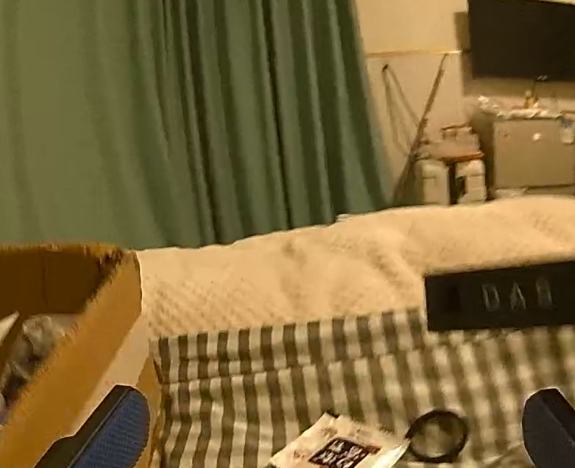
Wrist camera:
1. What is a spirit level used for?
A spirit level is used to check whether a surface is perfectly horizontal or vertical.
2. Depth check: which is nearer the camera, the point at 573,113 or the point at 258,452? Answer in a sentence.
Checking the point at 573,113 against the point at 258,452, the one with less depth is the point at 258,452.
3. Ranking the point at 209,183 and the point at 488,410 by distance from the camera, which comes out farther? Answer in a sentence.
When the point at 209,183 and the point at 488,410 are compared by camera distance, the farther is the point at 209,183.
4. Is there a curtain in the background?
Yes, a green curtain hangs in the background.
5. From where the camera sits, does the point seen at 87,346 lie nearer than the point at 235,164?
Yep.
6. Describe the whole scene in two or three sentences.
A checkered cloth lies in the foreground with a small packet and a dark ring on it, beside an open cardboard box on the left. Behind it is a cream-coloured, textured covering, and a green curtain hangs at the back. On the right, a dark screen is mounted on the wall above some blurry household items.
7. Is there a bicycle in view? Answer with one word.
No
